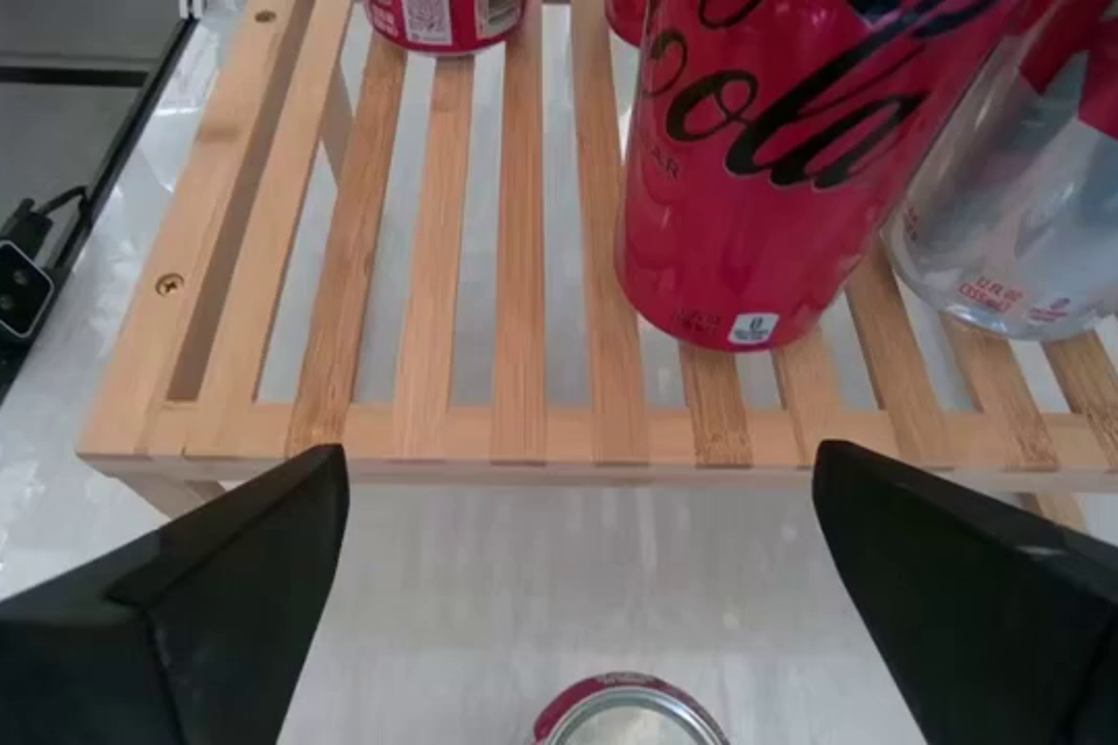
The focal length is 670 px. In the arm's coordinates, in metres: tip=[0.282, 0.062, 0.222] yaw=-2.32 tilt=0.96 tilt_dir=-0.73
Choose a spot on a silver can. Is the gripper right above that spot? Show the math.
Silver can: at (622, 706)
Spot straight below the gripper: (559, 698)
Gap right in the picture ≈ 0.014 m
Gap up in the picture ≈ -0.018 m
Picture right, in the arm's axes = (cos(yaw), sin(yaw)) = (cos(-2.32), sin(-2.32)) = (-0.681, -0.732)
Picture up, in the arm's axes = (-sin(yaw), cos(yaw)) = (0.732, -0.681)
Move = gap right · picture right + gap up · picture up = 0.014 · (-0.681, -0.732) + (-0.018) · (0.732, -0.681) = (-0.023, 0.002) m
Target = tip + move = (0.282, 0.062) + (-0.023, 0.002) = (0.259, 0.064) m
Length of the move = √((-0.023)² + 0.002²) = 0.023 m
Lined up (within 0.02 m)? 0.023 ≥ 0.02, so no
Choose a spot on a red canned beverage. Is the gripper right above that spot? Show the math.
Red canned beverage: at (425, 32)
Spot straight below the gripper: (559, 698)
Gap right in the picture ≈ -0.047 m
Gap up in the picture ≈ 0.193 m
Picture right, in the arm's axes = (cos(yaw), sin(yaw)) = (cos(-2.32), sin(-2.32)) = (-0.681, -0.732)
Picture up, in the arm's axes = (-sin(yaw), cos(yaw)) = (0.732, -0.681)
Move = gap right · picture right + gap up · picture up = -0.047 · (-0.681, -0.732) + 0.193 · (0.732, -0.681) = (0.173, -0.097) m
Target = tip + move = (0.282, 0.062) + (0.173, -0.097) = (0.455, -0.035) m
Length of the move = √(0.173² + (-0.097)²) = 0.198 m
Lined up (within 0.02 m)? 0.198 ≥ 0.02, so no
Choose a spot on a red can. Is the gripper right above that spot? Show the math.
Red can: at (798, 90)
Spot straight below the gripper: (559, 698)
Gap right in the picture ≈ 0.038 m
Gap up in the picture ≈ 0.059 m
Picture right, in the arm's axes = (cos(yaw), sin(yaw)) = (cos(-2.32), sin(-2.32)) = (-0.681, -0.732)
Picture up, in the arm's axes = (-sin(yaw), cos(yaw)) = (0.732, -0.681)
Move = gap right · picture right + gap up · picture up = 0.038 · (-0.681, -0.732) + 0.059 · (0.732, -0.681) = (0.017, -0.068) m
Target = tip + move = (0.282, 0.062) + (0.017, -0.068) = (0.299, -0.006) m
Length of the move = √(0.017² + (-0.068)²) = 0.070 m
Lined up (within 0.02 m)? 0.070 ≥ 0.02, so no
